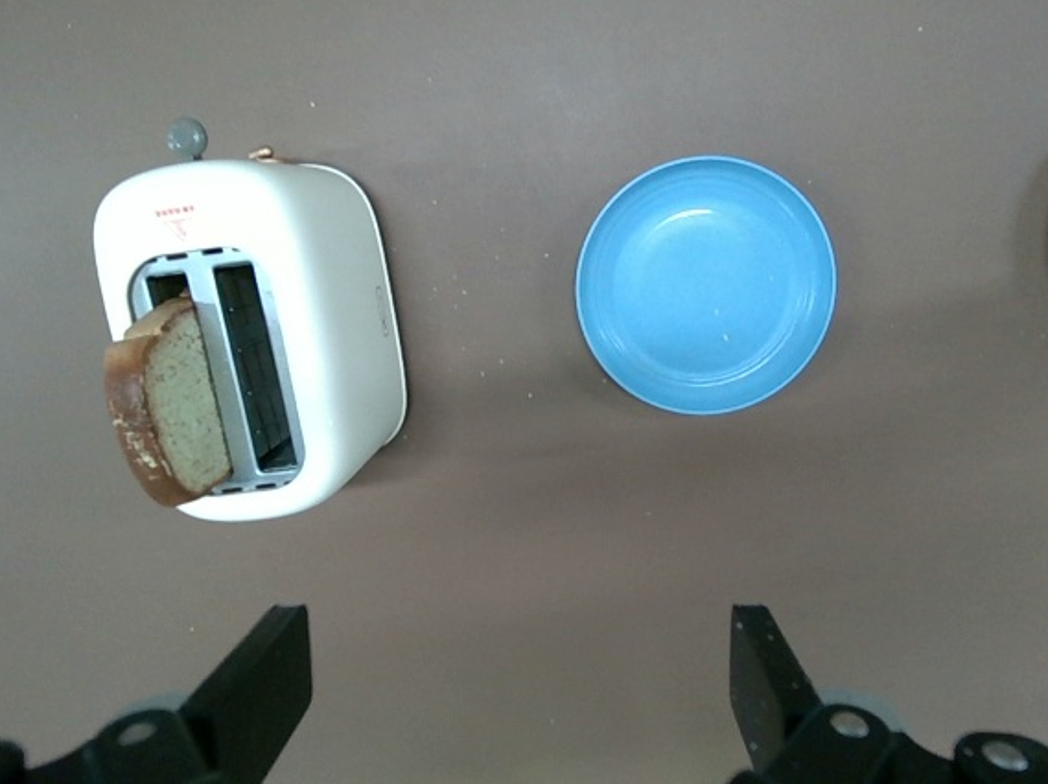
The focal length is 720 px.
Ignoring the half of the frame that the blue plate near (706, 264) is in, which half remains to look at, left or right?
Left.

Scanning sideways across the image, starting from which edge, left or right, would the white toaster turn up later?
Right.

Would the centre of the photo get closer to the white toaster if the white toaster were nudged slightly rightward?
Yes.

